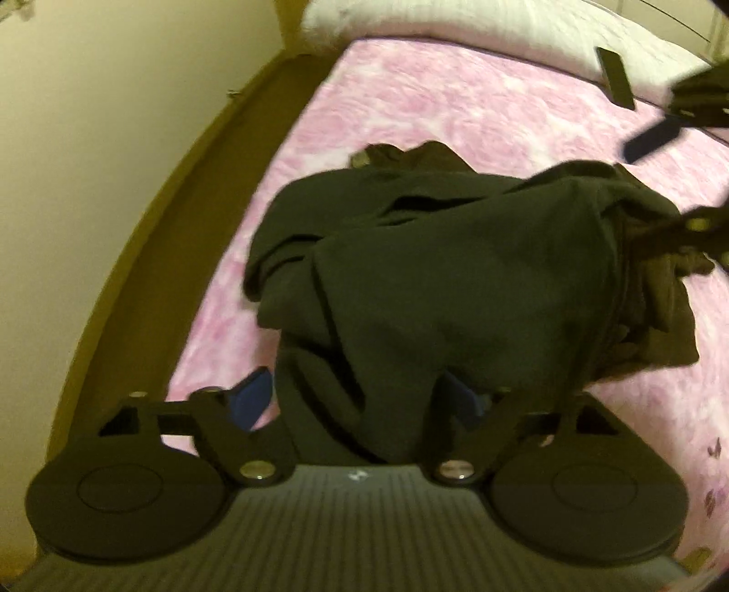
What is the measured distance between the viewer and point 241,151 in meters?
1.412

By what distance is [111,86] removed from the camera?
2.489 feet

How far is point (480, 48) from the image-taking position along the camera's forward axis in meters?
0.570

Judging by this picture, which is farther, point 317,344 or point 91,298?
point 91,298

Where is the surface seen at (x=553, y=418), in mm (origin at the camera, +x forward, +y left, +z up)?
(79, -54, -36)

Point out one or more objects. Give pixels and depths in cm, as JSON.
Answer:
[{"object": "dark flat phone-like slab", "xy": [614, 84], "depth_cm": 48.7}, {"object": "bed", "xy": [456, 109], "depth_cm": 43.0}]

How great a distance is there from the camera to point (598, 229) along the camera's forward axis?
0.574 feet

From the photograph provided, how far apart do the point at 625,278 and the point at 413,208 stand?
0.169 m

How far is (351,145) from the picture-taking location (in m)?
0.375

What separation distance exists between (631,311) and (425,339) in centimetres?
17.8

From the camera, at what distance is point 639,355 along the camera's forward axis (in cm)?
20.9

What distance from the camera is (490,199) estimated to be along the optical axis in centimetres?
19.5

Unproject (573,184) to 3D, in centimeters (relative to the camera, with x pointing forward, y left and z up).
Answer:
(18.6, -14.2, 7.3)

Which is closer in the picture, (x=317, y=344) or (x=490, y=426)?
(x=490, y=426)

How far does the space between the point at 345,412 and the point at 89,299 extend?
119.9 centimetres

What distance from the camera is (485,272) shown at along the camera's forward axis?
0.174m

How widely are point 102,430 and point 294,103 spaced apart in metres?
1.908

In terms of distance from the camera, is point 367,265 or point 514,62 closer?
point 367,265
